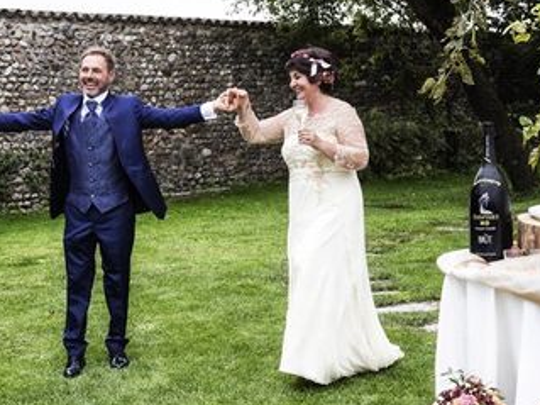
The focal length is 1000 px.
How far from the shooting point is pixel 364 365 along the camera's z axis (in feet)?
19.5

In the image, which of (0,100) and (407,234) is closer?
(407,234)

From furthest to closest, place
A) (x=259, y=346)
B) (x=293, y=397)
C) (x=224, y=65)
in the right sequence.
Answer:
(x=224, y=65)
(x=259, y=346)
(x=293, y=397)

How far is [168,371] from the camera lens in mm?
6315

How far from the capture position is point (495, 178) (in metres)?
4.28

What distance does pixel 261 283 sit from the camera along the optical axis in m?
9.21

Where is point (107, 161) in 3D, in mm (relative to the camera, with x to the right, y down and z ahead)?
(-996, -251, 6168)

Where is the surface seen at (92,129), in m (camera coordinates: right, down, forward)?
(-1.09, -0.45, 6.17)

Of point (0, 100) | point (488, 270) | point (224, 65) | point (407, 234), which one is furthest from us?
point (224, 65)

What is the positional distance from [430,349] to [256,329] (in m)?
1.49

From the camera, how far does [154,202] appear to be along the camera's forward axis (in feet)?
20.5

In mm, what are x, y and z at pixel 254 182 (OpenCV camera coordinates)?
(-284, -386, 18863)

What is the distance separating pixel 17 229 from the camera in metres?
13.7

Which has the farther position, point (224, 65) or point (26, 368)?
point (224, 65)

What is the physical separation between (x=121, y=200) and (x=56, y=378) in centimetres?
116

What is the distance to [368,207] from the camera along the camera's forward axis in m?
15.2

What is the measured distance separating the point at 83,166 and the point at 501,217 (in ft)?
9.39

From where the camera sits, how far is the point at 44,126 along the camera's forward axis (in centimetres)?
652

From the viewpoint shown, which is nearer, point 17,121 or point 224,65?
point 17,121

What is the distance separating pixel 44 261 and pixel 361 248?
230 inches

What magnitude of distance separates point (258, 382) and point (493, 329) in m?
2.17

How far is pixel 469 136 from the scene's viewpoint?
20.7 metres

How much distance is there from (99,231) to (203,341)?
1343mm
